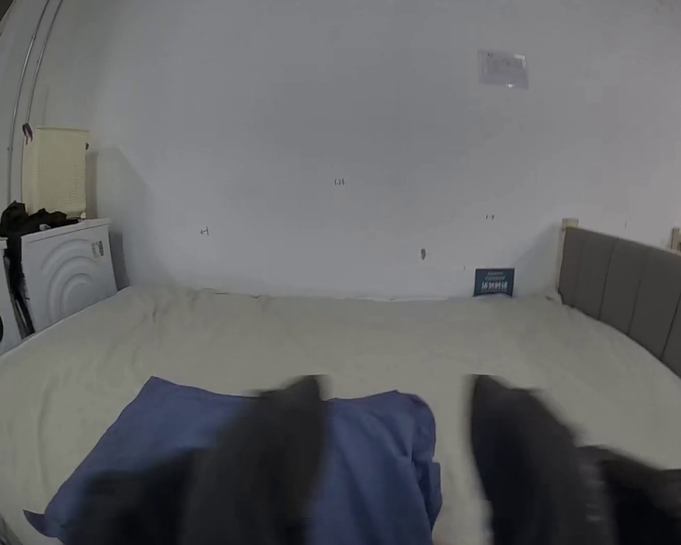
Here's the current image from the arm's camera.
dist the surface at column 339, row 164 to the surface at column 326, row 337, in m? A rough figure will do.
~0.67 m
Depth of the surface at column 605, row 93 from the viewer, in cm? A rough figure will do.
~81 cm
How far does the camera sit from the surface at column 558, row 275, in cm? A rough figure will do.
~98 cm
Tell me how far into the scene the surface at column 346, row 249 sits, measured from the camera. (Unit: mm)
~1212 mm
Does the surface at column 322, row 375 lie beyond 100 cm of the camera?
no
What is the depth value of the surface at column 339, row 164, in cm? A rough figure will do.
~113 cm
